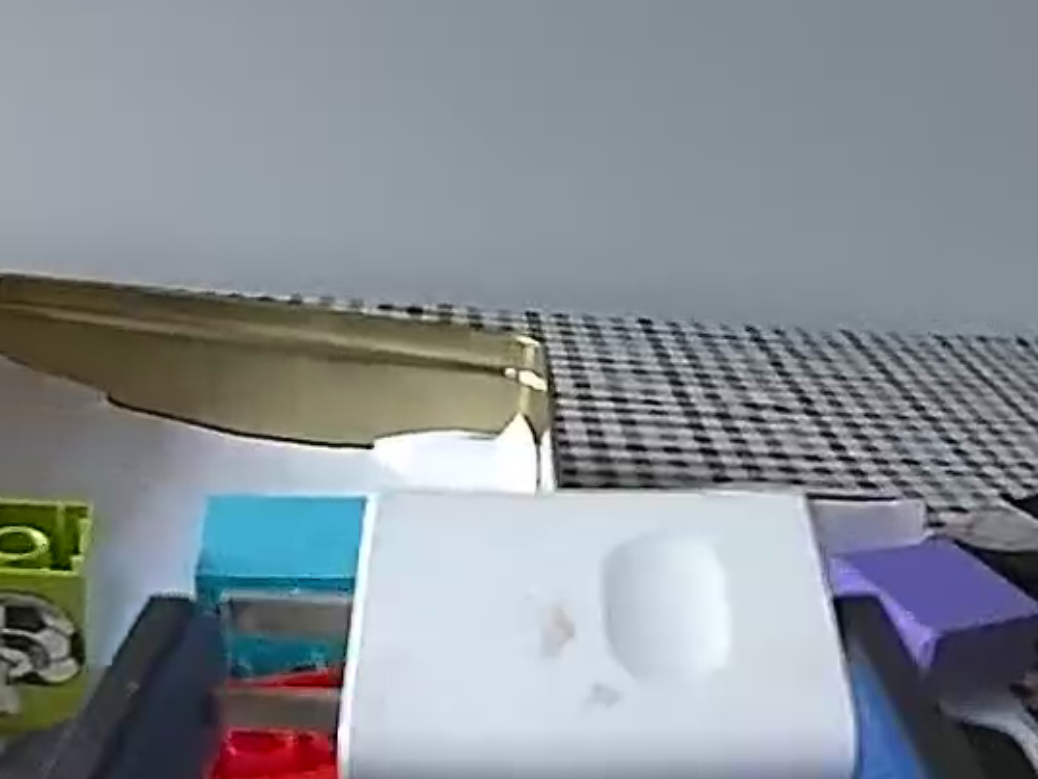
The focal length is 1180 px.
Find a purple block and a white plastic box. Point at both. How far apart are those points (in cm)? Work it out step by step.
Purple block: pixel (952, 612), depth ≈ 23.7 cm
White plastic box: pixel (595, 670), depth ≈ 10.4 cm
Difference across the image ≈ 9.3 cm
Depth difference = 23.7 − 10.4 = 13.3 cm
Distance = √(difference across the image² + depth difference²) = √(9.3² + 13.3²) = 16.2 cm
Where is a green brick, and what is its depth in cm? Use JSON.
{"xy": [10, 612], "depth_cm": 20.6}
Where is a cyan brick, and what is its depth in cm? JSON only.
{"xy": [276, 554], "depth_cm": 24.8}
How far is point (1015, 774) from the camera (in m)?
0.085
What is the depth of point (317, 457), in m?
0.363
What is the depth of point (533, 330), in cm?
54.0
